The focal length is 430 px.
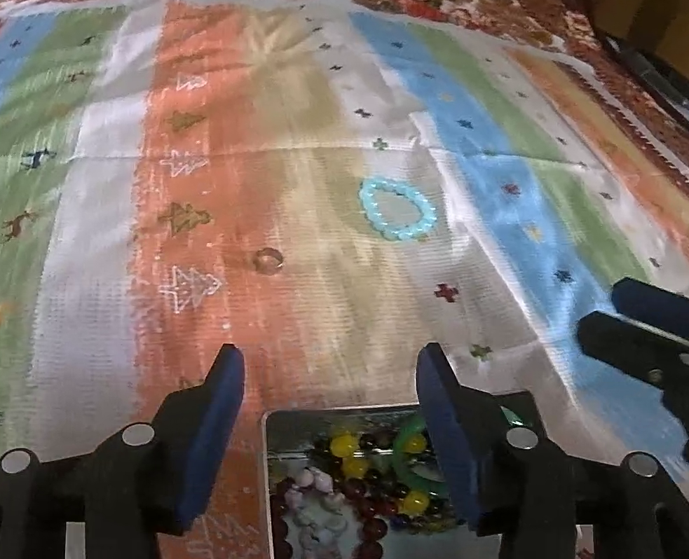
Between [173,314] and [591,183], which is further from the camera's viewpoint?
[591,183]

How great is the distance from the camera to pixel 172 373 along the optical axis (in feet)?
0.792

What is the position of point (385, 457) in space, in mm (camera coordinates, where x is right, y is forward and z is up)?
(24, 232, -102)

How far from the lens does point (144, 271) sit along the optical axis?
10.82 inches

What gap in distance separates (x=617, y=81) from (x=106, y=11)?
1140 mm

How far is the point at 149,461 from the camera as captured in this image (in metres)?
0.071

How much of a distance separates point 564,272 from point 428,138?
0.204 metres

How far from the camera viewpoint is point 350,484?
8.74 inches

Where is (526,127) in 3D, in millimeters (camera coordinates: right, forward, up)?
(265, 556, 216)

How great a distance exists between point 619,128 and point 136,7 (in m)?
0.903

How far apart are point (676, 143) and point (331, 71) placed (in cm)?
81.0

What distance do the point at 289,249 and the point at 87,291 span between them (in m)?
0.151

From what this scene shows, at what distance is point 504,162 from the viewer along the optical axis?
0.470m

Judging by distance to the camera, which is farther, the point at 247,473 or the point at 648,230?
the point at 648,230

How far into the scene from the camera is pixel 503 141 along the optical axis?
1.647 ft

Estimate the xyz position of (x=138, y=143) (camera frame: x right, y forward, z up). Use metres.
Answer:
(-0.190, 0.352, 0.123)

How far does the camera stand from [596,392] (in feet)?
0.955

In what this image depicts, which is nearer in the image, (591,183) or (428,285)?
(428,285)

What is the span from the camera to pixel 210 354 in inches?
10.12

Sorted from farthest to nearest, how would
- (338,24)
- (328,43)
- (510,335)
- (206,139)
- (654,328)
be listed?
(338,24), (328,43), (206,139), (510,335), (654,328)

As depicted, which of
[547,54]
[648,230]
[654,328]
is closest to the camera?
[654,328]

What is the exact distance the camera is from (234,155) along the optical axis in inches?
14.57

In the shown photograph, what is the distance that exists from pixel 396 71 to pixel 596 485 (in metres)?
0.573
